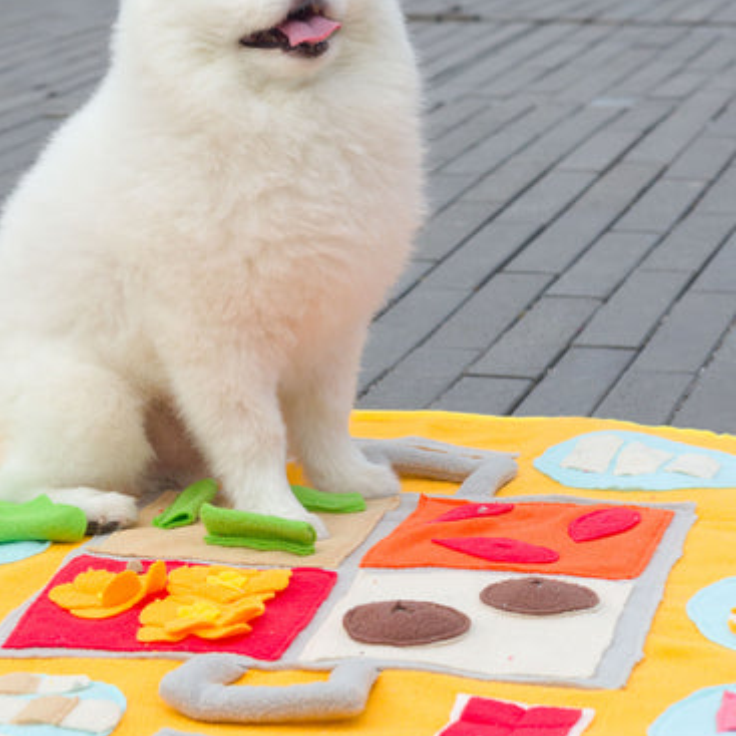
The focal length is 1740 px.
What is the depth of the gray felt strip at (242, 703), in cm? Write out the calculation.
Edge pixels: (158, 689), (372, 689)
Physical size ≈ 36.5 cm
Size in pixels = 372 - 158 = 214 px
Depth = focal length · physical size / size in pixels = 1740 · 36.5 / 214 = 296.8 cm
